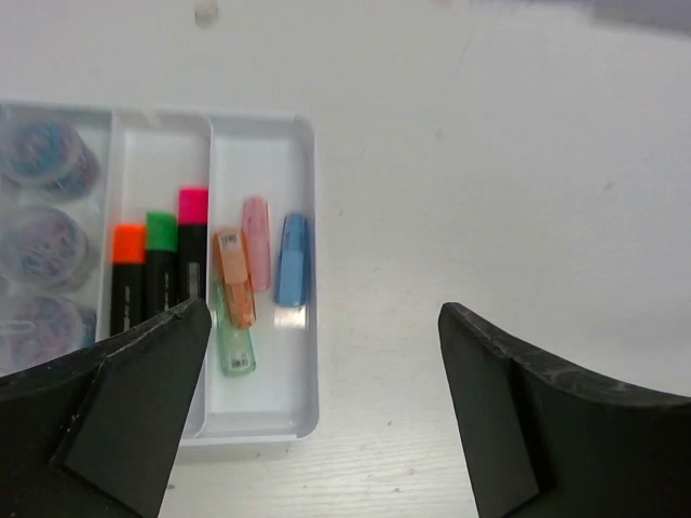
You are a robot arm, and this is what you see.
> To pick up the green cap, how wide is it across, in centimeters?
2.3cm
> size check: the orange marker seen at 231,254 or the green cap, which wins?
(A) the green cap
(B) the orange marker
B
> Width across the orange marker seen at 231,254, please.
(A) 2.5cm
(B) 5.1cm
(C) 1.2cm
A
